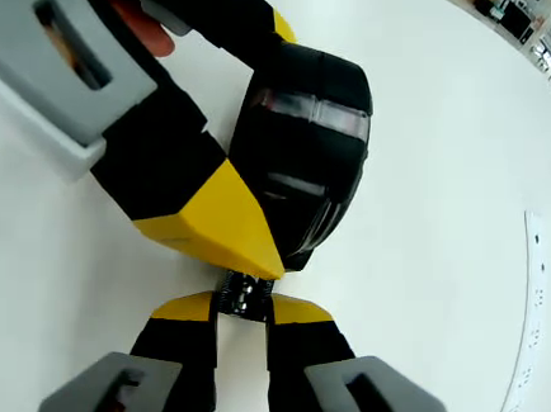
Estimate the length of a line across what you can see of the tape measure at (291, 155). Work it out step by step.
Actual span ≈ 4.2 cm
Edges: (232, 137), (360, 177)
Span in pixels = √((360 - 232)² + (177 - 137)²) = 134 px
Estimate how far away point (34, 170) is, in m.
0.147
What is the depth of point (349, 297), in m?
0.127
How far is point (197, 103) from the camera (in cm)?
17.7
